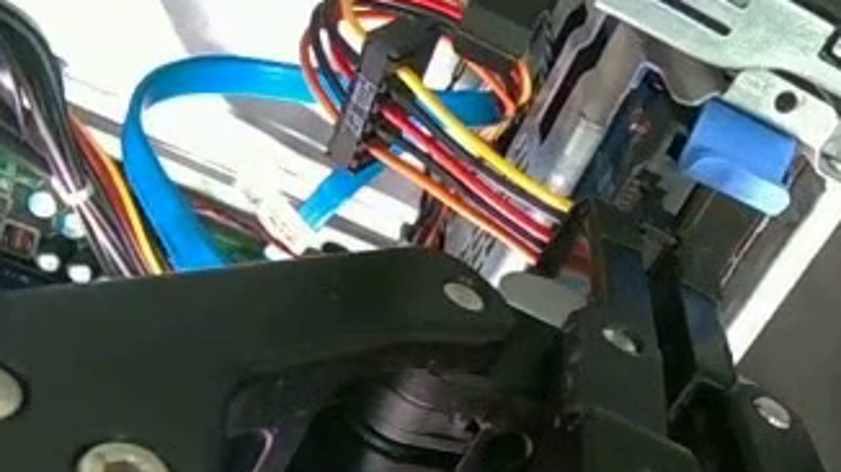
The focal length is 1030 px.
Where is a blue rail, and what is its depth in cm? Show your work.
Location: (736, 148)
Opposite edges: (689, 131), (791, 182)
Span in pixels = sqrt((791 - 689)^2 + (182 - 131)^2) = 114 px
Actual span ≈ 1.7 cm
Distance from the camera = focal length * actual span / span in pixels = 1030 * 1.7 / 114 = 15.4 cm
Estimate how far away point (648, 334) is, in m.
0.126
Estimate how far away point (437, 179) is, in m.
0.154
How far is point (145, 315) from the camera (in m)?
0.084
